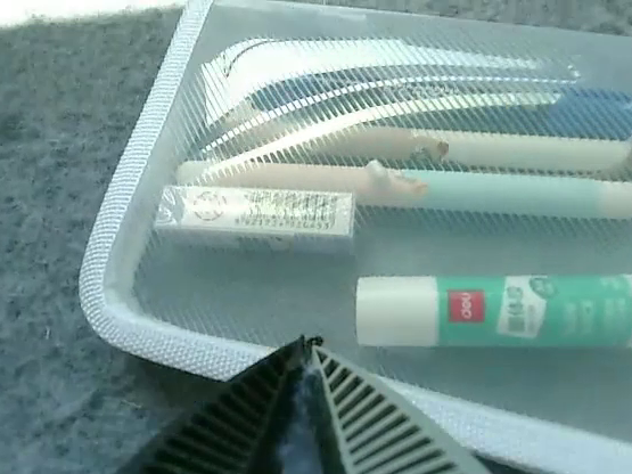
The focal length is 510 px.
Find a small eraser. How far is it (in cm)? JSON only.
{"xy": [256, 213], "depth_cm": 15.8}
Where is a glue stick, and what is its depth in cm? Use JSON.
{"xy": [520, 310], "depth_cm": 13.9}
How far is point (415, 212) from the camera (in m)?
0.17
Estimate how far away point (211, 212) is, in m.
0.16
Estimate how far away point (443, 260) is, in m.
0.16
